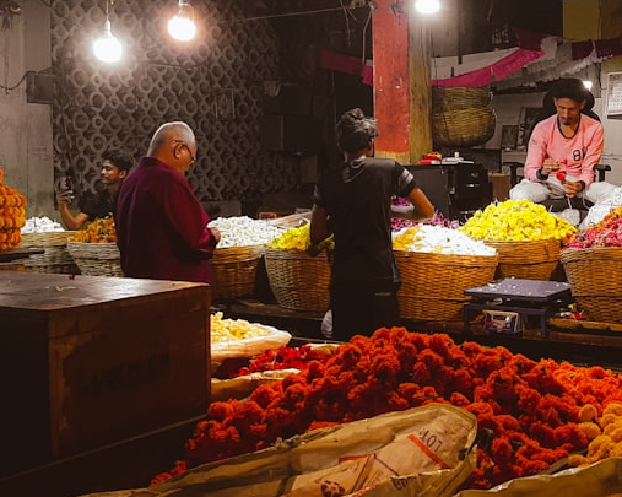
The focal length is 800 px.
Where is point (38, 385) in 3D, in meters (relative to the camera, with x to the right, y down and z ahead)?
(-0.73, 0.37, 2.32)

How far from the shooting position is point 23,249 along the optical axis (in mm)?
6517

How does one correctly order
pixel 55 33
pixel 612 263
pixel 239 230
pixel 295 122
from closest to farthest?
1. pixel 612 263
2. pixel 239 230
3. pixel 55 33
4. pixel 295 122

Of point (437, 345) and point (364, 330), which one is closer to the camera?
point (437, 345)

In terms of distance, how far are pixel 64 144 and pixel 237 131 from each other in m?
3.03

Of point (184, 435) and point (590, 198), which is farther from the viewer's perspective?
point (590, 198)

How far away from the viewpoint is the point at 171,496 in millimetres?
2162

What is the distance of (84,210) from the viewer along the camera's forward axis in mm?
9080

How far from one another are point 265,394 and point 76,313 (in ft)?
2.94

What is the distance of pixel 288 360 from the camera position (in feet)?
11.7

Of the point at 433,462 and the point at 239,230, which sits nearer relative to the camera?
the point at 433,462

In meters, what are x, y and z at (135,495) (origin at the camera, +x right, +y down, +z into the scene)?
(-0.44, 0.62, 2.15)

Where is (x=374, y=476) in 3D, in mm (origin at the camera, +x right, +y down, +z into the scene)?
(188, 648, 2350)

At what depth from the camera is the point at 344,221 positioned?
4943 millimetres

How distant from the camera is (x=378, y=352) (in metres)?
2.98

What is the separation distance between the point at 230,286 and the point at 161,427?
3.82 meters

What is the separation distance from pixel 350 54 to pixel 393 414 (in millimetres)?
12387

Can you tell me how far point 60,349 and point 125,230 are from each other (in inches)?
110

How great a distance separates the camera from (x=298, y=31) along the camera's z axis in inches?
547

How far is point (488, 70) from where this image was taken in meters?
12.3

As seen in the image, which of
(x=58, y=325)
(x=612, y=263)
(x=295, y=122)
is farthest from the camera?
(x=295, y=122)

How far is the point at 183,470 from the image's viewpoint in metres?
2.56

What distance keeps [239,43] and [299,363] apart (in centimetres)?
1048
